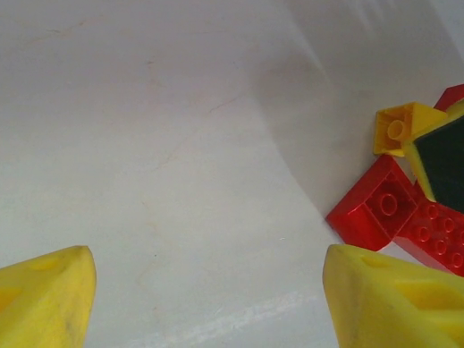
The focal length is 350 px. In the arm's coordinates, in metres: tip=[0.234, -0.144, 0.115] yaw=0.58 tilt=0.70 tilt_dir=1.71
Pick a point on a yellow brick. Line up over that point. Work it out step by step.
Yellow brick: pixel (400, 126)
Where the gripper would land: (144, 230)
Offset right in the picture ≈ 0.161 m
Offset up in the picture ≈ 0.060 m
Picture right, in the arm's axes = (cos(yaw), sin(yaw)) = (cos(0.58), sin(0.58)) = (0.836, 0.548)
Picture up, in the arm's axes = (-sin(yaw), cos(yaw)) = (-0.548, 0.836)
Move = offset right · picture right + offset up · picture up = 0.161 · (0.836, 0.548) + 0.060 · (-0.548, 0.836) = (0.102, 0.138) m
Target = tip + move = (0.234, -0.144) + (0.102, 0.138) = (0.336, -0.006) m
Distance to move = √(0.102² + 0.138²) = 0.172 m
Lined up before the move (within 0.02 m)? 0.172 ≥ 0.02, so no
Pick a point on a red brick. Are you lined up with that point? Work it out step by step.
Red brick: pixel (375, 209)
Where the gripper would land: (144, 230)
Offset right in the picture ≈ 0.136 m
Offset up in the picture ≈ 0.007 m
Picture right, in the arm's axes = (cos(yaw), sin(yaw)) = (cos(0.58), sin(0.58)) = (0.836, 0.548)
Picture up, in the arm's axes = (-sin(yaw), cos(yaw)) = (-0.548, 0.836)
Move = offset right · picture right + offset up · picture up = 0.136 · (0.836, 0.548) + 0.007 · (-0.548, 0.836) = (0.110, 0.080) m
Target = tip + move = (0.234, -0.144) + (0.110, 0.080) = (0.344, -0.064) m
Distance to move = √(0.110² + 0.080²) = 0.136 m
Lined up (within 0.02 m)? 0.136 ≥ 0.02, so no
